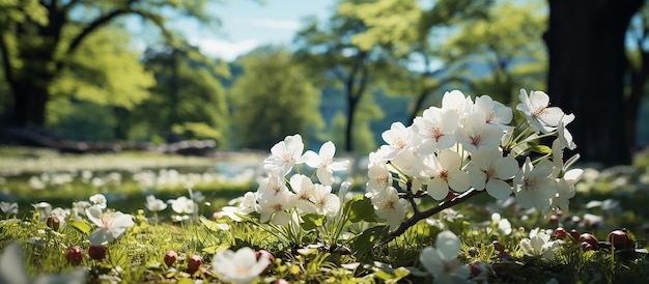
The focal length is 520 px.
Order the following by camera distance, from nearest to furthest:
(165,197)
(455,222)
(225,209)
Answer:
(225,209) < (455,222) < (165,197)

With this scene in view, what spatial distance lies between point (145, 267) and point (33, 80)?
78.0 ft

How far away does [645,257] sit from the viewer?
7.27 feet

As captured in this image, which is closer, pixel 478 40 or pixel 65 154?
pixel 65 154

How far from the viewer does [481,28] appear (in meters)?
30.2

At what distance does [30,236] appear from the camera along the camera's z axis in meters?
2.24

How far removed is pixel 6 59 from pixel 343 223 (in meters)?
24.6

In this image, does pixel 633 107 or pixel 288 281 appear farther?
pixel 633 107

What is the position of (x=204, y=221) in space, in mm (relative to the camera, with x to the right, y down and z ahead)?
(-536, 355, 2314)

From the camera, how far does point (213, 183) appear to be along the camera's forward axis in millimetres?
7309

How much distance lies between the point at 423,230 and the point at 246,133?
167ft

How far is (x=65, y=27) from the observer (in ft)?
89.4

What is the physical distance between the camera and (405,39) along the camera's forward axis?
22938mm

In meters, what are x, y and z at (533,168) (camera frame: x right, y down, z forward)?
(0.76, 0.10, 1.87)

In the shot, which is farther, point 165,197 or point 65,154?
point 65,154

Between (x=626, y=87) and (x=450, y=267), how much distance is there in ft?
111

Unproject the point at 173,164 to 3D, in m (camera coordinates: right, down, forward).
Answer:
(-4.57, 0.68, 15.66)

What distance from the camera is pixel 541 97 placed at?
188 centimetres

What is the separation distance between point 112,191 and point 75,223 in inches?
184

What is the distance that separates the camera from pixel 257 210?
1.99 metres

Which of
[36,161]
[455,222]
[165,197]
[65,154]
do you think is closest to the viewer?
[455,222]

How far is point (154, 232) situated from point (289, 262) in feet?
3.47

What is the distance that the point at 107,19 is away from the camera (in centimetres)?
2336
